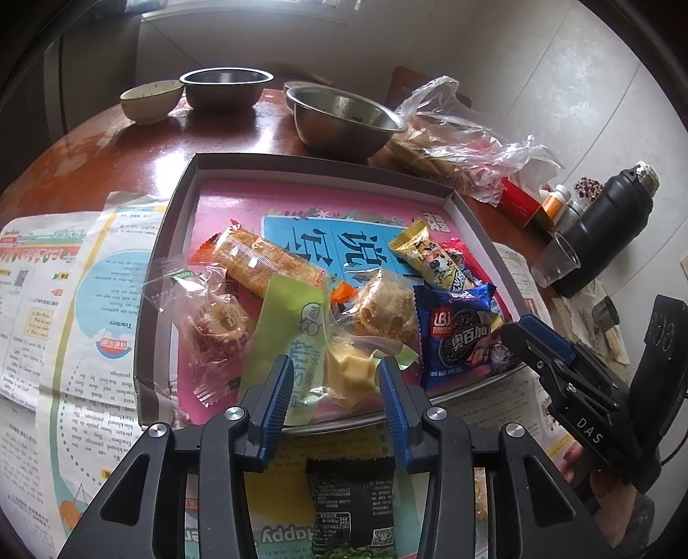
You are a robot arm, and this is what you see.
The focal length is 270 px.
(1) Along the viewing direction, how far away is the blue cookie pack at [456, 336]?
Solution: Looks like 15.9 cm.
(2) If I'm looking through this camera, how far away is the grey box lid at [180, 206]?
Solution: Roughly 17.0 cm from the viewpoint.
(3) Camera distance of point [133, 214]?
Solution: 17.9 cm, roughly.
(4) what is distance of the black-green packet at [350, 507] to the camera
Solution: The depth is 10.4 cm.
